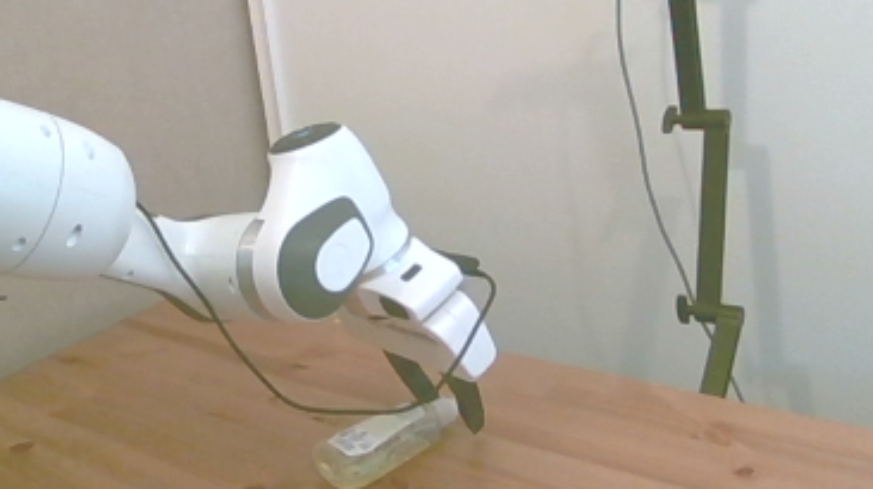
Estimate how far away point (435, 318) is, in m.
0.813
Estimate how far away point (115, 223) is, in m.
0.605
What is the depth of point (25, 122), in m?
0.571
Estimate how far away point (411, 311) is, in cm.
80.2
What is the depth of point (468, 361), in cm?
81.9
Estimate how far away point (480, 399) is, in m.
0.906
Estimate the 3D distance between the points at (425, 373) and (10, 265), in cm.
50.7
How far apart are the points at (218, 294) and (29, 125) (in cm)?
26.8
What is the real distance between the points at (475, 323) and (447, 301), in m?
0.031
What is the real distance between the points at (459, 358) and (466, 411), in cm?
11.0
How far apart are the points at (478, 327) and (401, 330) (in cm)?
8.5
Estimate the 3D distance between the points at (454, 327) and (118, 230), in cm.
33.2
